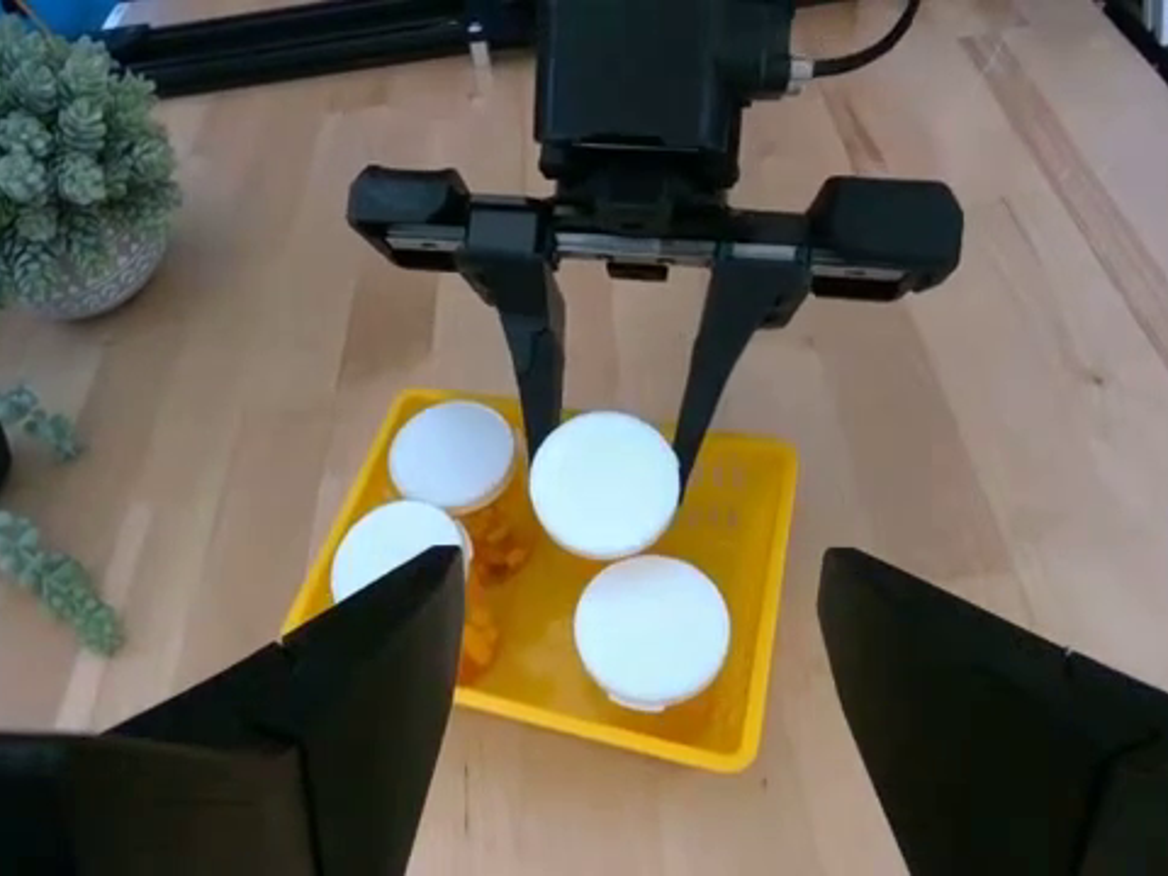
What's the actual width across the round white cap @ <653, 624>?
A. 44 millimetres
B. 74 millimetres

A

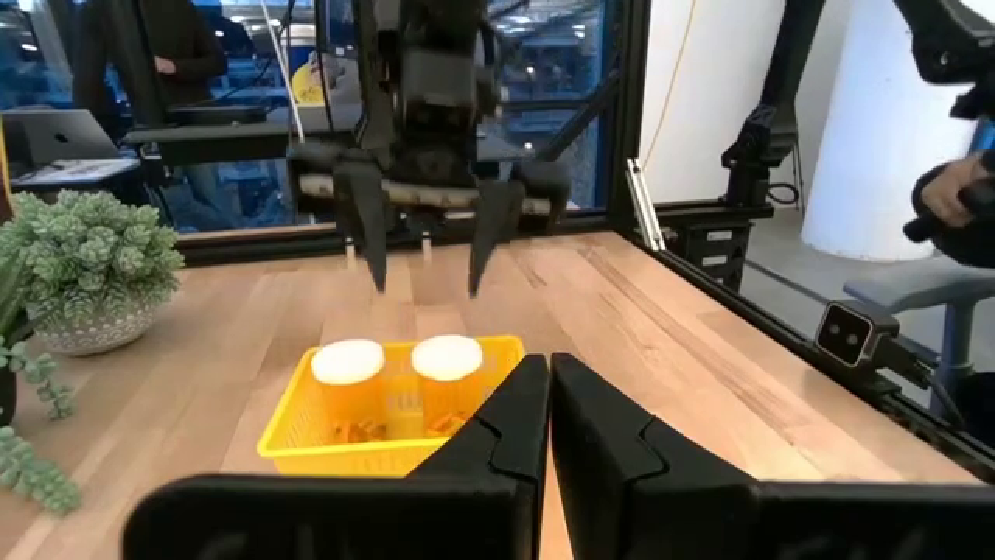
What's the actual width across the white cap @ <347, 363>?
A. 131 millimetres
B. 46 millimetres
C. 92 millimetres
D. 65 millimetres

B

